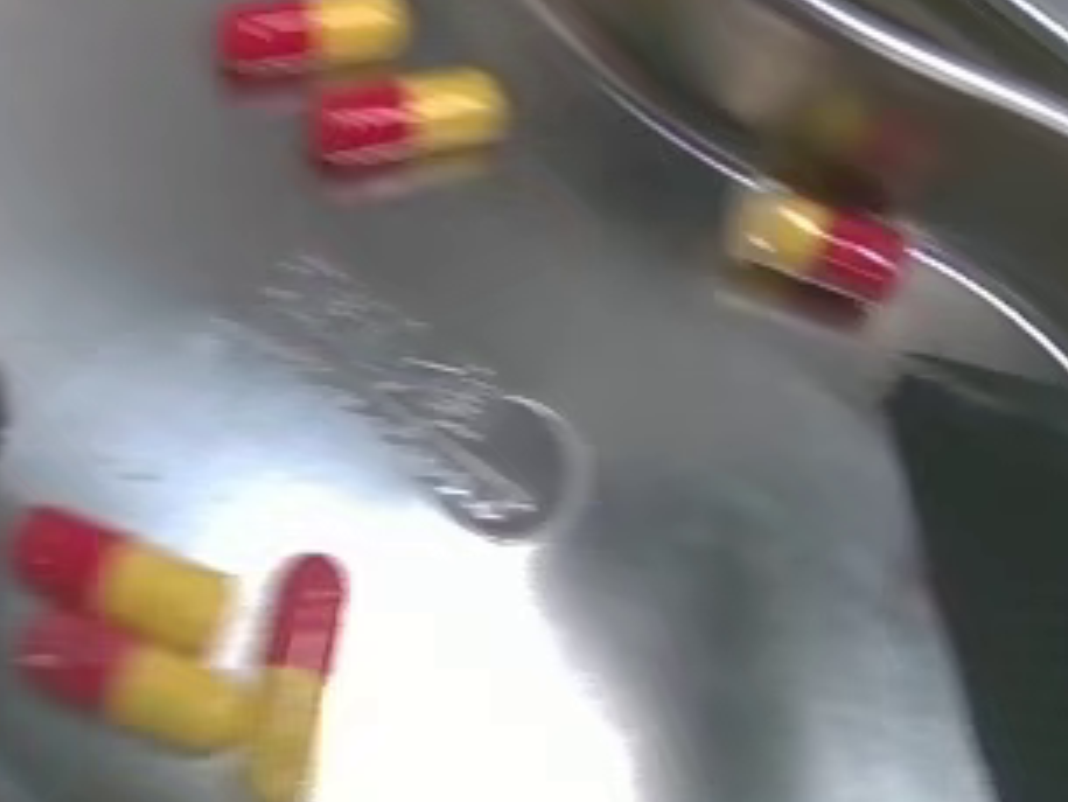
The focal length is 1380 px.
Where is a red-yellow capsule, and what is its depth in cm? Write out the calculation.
Pixel: (169, 698)
Opposite edges: (21, 635), (246, 734)
Size in pixels = √((246 - 21)² + (734 - 635)²) = 246 px
Actual size ≈ 2.1 cm
Depth = focal length × actual size / size in pixels = 1380 × 2.1 / 246 = 11.8 cm
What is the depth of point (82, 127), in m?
0.15
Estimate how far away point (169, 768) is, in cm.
11.7
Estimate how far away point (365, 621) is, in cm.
12.7
